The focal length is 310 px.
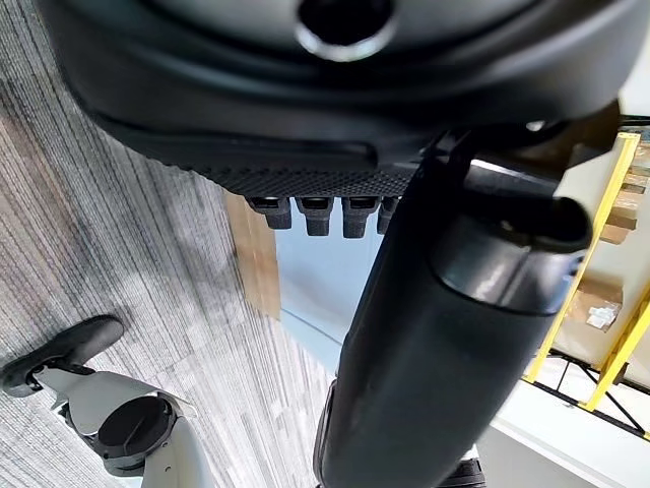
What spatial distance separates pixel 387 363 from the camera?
0.07 metres

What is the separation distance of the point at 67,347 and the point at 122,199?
27.4 centimetres

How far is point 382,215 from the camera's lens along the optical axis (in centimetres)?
14.8

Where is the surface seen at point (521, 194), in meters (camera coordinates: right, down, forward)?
(0.029, -0.010, 0.049)

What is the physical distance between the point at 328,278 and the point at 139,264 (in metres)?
0.39

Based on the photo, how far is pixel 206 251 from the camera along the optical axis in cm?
70.5

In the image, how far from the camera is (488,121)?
1.85 inches

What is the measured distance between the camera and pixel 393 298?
6.2 centimetres

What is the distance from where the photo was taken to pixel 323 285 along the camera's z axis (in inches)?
21.02

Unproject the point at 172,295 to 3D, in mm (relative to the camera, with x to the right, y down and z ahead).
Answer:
(-370, 86, 680)

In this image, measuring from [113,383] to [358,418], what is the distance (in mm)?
465

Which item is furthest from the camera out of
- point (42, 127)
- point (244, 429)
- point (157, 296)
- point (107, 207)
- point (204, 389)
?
point (244, 429)

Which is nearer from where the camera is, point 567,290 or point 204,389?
point 567,290

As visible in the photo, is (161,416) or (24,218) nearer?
(161,416)

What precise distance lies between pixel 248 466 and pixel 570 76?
1.37 metres

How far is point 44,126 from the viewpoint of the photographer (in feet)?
1.46

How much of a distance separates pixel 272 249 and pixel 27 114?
0.41 metres

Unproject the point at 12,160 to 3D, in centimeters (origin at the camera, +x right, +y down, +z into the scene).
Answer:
(-46.7, -13.7, 43.2)

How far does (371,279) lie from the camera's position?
0.232 feet

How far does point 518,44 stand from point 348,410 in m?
0.08

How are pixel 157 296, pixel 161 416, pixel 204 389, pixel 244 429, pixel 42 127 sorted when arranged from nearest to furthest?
pixel 161 416, pixel 42 127, pixel 157 296, pixel 204 389, pixel 244 429

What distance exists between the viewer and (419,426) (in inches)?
2.87

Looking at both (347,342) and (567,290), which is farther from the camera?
(347,342)
